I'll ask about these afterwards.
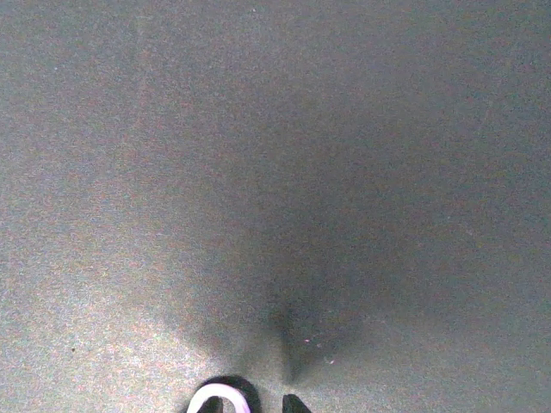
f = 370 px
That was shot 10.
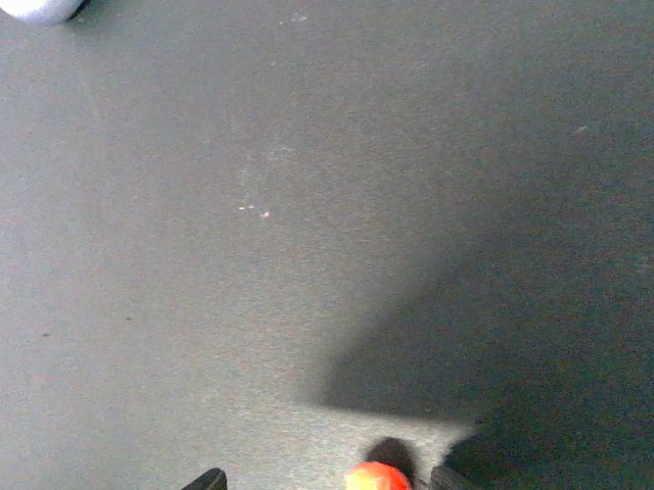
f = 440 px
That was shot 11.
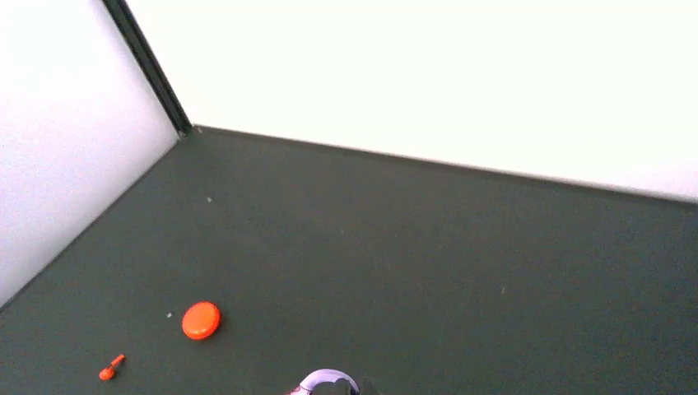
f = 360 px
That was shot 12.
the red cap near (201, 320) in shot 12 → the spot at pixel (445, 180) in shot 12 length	43.9 centimetres.
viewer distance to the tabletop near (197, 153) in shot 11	15.2 centimetres.
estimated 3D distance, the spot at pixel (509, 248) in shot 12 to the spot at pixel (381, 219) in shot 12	19.4 centimetres.
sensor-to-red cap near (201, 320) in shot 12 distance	47.3 centimetres.
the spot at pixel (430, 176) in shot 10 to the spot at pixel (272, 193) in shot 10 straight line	4.7 centimetres.
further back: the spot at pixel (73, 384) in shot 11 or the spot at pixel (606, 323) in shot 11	The spot at pixel (73, 384) in shot 11.
